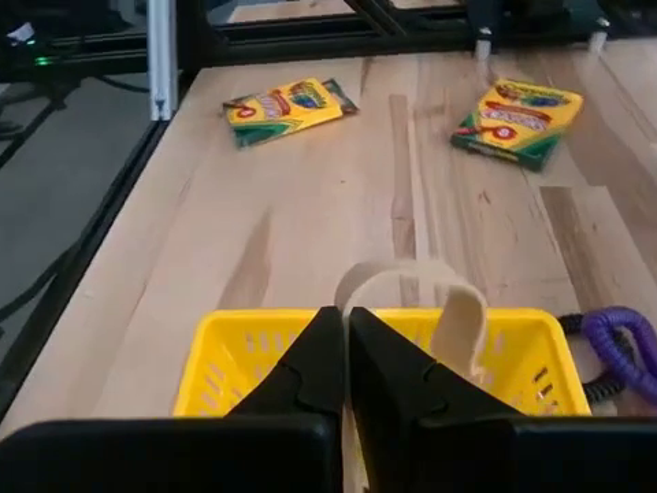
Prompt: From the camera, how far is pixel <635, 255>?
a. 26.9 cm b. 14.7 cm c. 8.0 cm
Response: a. 26.9 cm

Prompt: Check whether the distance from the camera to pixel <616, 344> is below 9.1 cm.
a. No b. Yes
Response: a. No

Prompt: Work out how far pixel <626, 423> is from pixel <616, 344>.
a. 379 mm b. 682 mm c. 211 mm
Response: c. 211 mm

